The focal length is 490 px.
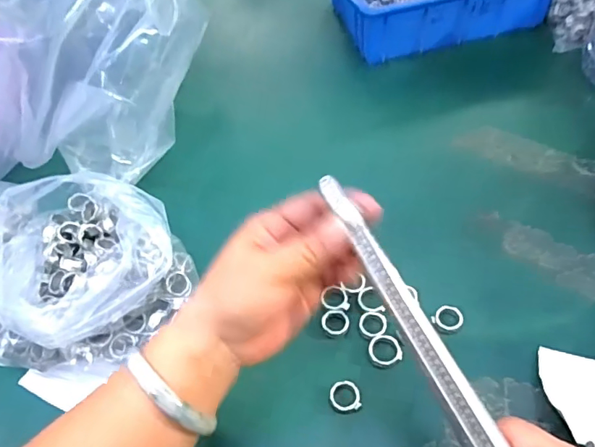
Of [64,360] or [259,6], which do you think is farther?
[259,6]

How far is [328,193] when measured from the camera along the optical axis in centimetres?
27.2

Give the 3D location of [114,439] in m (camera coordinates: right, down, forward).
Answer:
(-0.096, 0.113, 0.252)

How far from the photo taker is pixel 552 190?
0.443 meters

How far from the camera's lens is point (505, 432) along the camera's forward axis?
0.272 meters

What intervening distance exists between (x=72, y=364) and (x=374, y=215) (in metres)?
0.254

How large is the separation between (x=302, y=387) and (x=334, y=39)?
43.2cm

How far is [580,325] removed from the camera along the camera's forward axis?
0.365 meters

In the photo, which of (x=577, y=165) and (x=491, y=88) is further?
(x=491, y=88)

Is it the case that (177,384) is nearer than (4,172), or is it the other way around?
(177,384)

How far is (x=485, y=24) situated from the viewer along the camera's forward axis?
568 millimetres

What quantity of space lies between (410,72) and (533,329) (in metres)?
0.324

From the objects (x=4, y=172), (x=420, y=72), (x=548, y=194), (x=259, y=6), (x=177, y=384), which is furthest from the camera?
(x=259, y=6)

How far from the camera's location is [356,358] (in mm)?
362

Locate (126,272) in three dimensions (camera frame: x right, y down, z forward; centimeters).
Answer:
(-12.6, 3.6, 35.6)

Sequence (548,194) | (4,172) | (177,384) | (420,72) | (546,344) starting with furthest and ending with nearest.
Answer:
(420,72) → (4,172) → (548,194) → (546,344) → (177,384)

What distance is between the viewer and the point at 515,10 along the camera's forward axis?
1.838ft

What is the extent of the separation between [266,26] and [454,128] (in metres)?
0.283

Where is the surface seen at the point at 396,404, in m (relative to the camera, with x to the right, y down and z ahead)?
(0.069, 0.127, 0.341)

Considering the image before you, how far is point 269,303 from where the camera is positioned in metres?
0.265

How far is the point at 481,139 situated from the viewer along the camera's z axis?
0.495 meters

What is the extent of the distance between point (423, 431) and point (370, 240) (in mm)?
152

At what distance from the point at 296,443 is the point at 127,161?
12.43 inches
